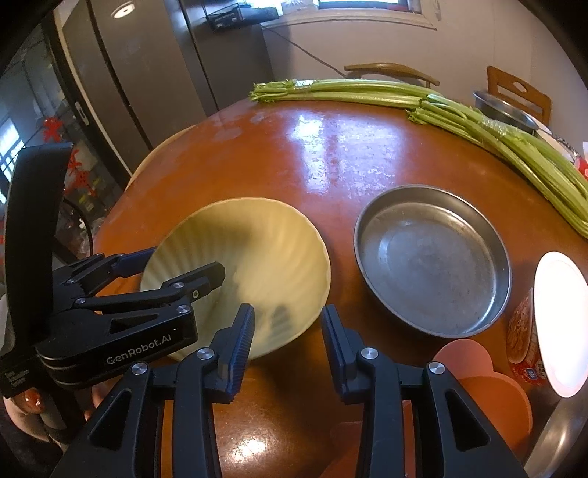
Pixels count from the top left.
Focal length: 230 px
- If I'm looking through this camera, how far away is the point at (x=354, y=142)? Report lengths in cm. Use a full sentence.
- The distance from the camera to the point at (x=354, y=142) is 27.4 centimetres.
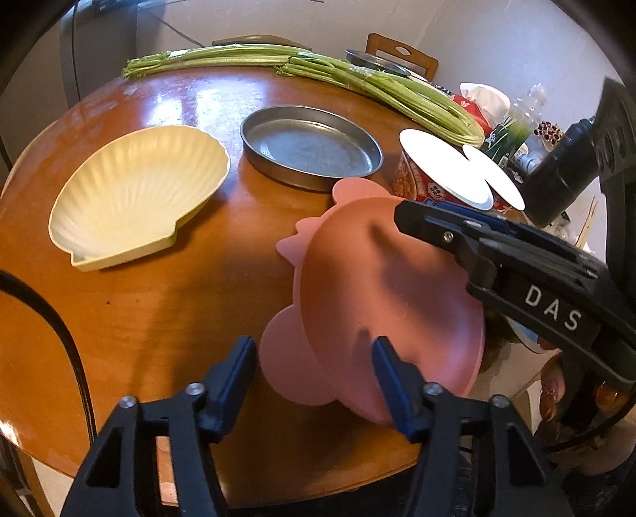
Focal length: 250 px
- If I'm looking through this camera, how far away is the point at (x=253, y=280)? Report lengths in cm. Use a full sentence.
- The distance from the camera to the point at (x=253, y=280) is 14.6 centimetres.
